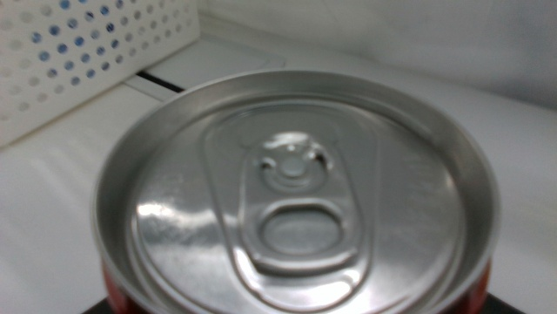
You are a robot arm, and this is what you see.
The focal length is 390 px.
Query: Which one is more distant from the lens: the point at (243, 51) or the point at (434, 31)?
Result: the point at (243, 51)
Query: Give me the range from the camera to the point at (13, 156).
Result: ~30.5cm
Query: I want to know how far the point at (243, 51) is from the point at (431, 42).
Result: ~18.4cm
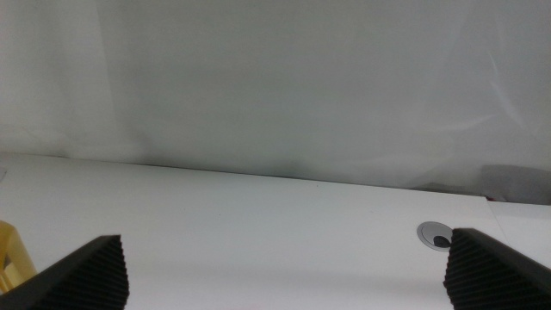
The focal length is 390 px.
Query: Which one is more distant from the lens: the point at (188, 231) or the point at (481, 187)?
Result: the point at (481, 187)
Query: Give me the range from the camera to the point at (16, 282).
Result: ~40.1cm
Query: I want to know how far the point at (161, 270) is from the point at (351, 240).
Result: ~25.1cm
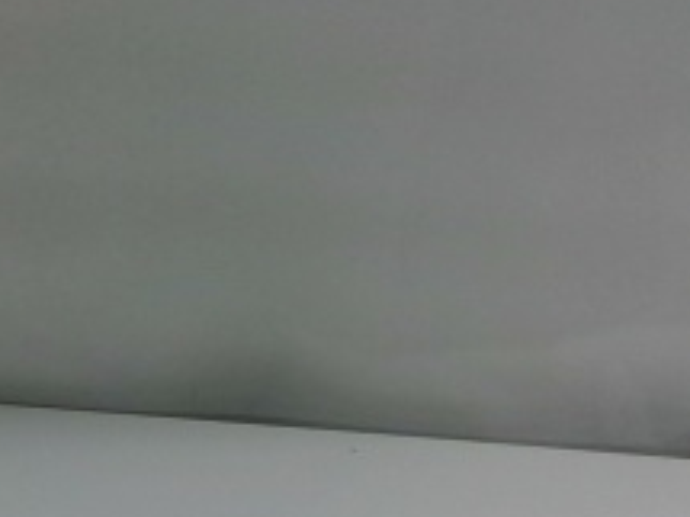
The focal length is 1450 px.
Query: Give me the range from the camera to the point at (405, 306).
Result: ~63.2cm
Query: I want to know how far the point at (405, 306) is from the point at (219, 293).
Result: ~8.0cm
